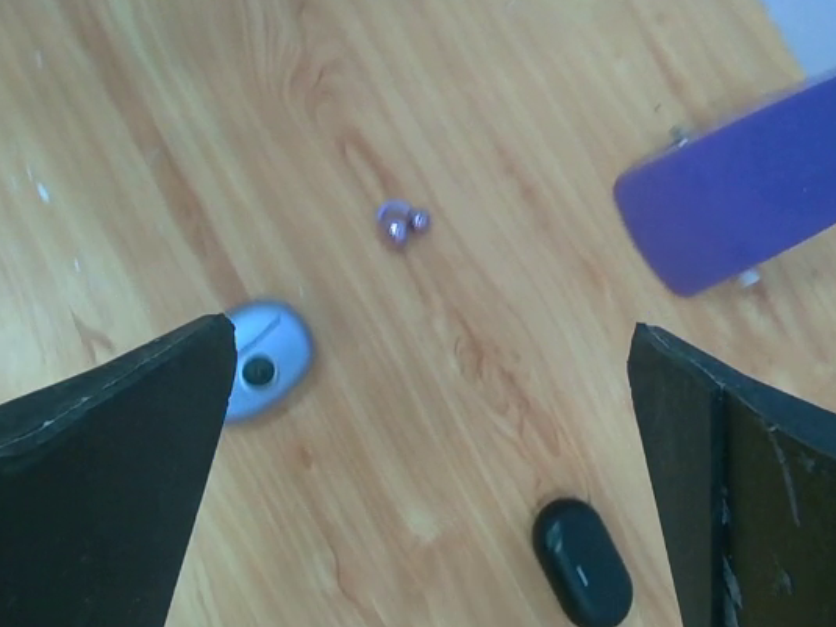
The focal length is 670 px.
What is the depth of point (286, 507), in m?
0.314
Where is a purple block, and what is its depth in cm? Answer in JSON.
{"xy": [727, 199], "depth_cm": 35.1}
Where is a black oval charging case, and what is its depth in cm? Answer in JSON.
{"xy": [580, 557], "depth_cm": 33.0}
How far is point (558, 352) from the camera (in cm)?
37.9
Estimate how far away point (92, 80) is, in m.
0.335
